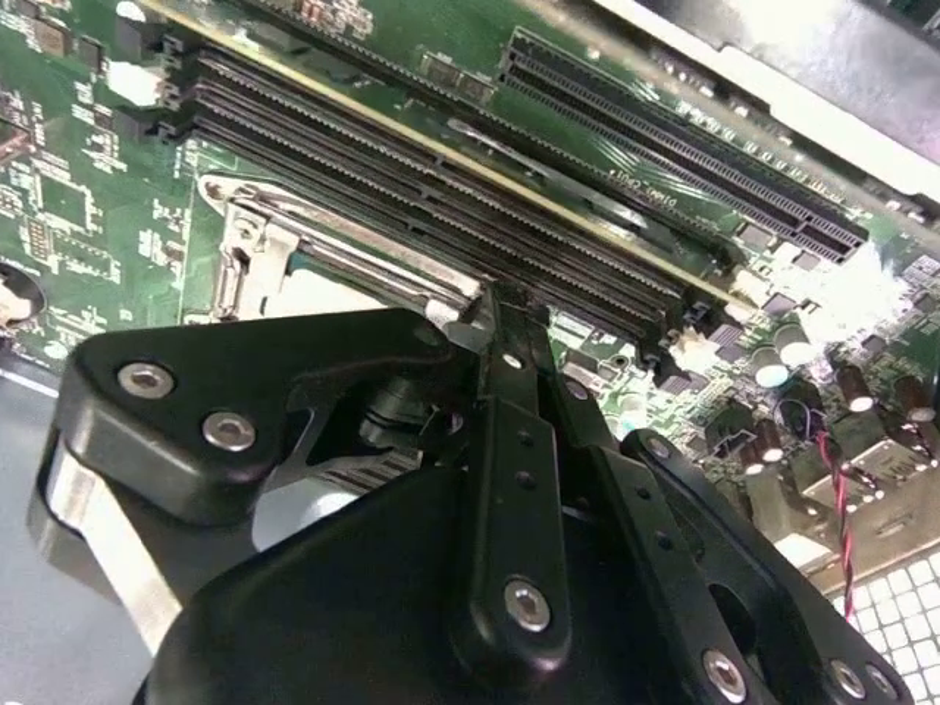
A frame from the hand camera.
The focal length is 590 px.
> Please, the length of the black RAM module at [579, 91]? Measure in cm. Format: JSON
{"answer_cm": 8.8}
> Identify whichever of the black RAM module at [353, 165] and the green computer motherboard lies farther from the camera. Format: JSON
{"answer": "green computer motherboard"}
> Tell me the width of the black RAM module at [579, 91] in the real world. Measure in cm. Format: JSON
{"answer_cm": 1.0}
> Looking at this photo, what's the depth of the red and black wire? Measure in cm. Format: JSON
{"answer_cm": 15.2}
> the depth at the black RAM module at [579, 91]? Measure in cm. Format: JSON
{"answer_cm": 11.9}
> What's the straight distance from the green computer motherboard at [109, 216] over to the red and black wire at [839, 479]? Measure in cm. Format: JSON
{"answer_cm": 22.1}
